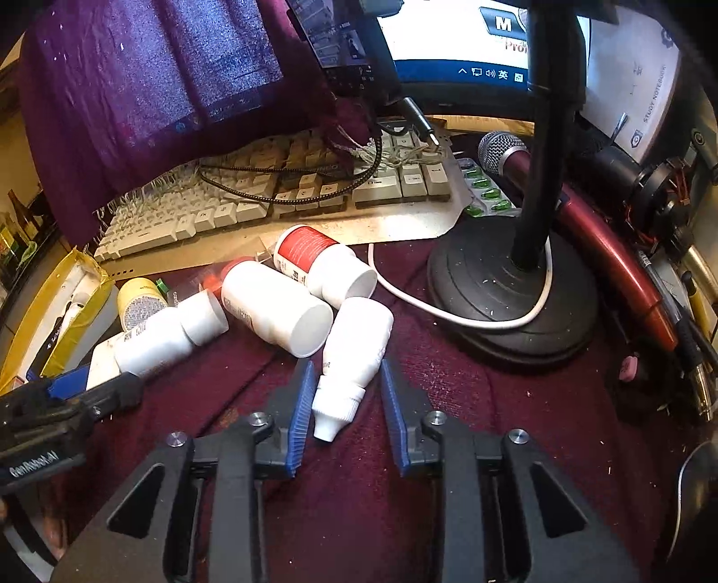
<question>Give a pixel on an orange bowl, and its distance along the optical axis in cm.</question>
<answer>Not in frame.</answer>
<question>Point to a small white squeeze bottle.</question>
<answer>[355, 354]</answer>
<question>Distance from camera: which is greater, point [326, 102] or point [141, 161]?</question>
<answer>Point [141, 161].</answer>
